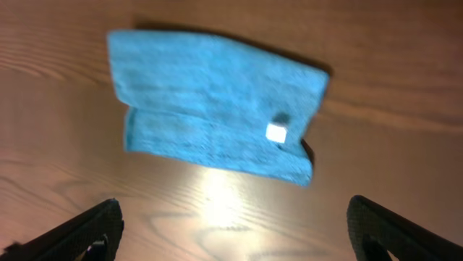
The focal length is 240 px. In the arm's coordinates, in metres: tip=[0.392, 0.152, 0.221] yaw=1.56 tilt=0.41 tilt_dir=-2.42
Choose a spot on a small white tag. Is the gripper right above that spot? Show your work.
Small white tag: pixel (275, 135)
Going straight down, the gripper lands at: (277, 138)
Gap right in the picture ≈ -0.002 m
Gap up in the picture ≈ 0.004 m
Picture right, in the arm's axes = (cos(yaw), sin(yaw)) = (cos(1.56), sin(1.56)) = (0.011, 1.000)
Picture up, in the arm's axes = (-sin(yaw), cos(yaw)) = (-1.000, 0.011)
Move = gap right × picture right + gap up × picture up = -0.002 × (0.011, 1.000) + 0.004 × (-1.000, 0.011) = (-0.004, -0.002) m
Target = tip + move = (0.392, 0.152) + (-0.004, -0.002) = (0.388, 0.150) m
Length of the move = √((-0.004)² + (-0.002)²) = 0.004 m
Lined up (within 0.02 m)? 0.004 < 0.02, so yes
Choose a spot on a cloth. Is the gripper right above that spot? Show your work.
Cloth: pixel (205, 87)
Going straight down, the gripper lands at: (277, 138)
Gap right in the picture ≈ -0.101 m
Gap up in the picture ≈ 0.064 m
Picture right, in the arm's axes = (cos(yaw), sin(yaw)) = (cos(1.56), sin(1.56)) = (0.011, 1.000)
Picture up, in the arm's axes = (-sin(yaw), cos(yaw)) = (-1.000, 0.011)
Move = gap right × picture right + gap up × picture up = -0.101 × (0.011, 1.000) + 0.064 × (-1.000, 0.011) = (-0.065, -0.100) m
Target = tip + move = (0.392, 0.152) + (-0.065, -0.100) = (0.327, 0.052) m
Length of the move = √((-0.065)² + (-0.100)²) = 0.119 m
Lined up (within 0.02 m)? 0.119 ≥ 0.02, so no
